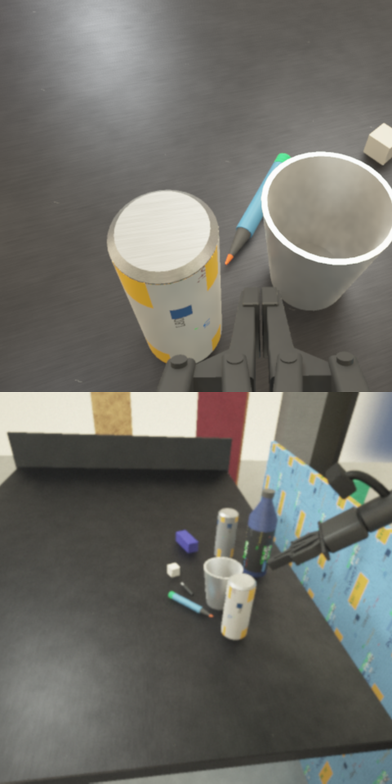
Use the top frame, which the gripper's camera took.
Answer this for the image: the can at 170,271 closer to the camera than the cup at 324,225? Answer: Yes
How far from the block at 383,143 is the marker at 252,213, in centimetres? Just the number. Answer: 14.2
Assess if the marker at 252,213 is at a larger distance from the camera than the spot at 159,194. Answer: Yes
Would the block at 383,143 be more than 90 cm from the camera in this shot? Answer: No
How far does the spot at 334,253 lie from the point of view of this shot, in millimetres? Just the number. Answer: 341
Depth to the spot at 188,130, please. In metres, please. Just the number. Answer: 0.442
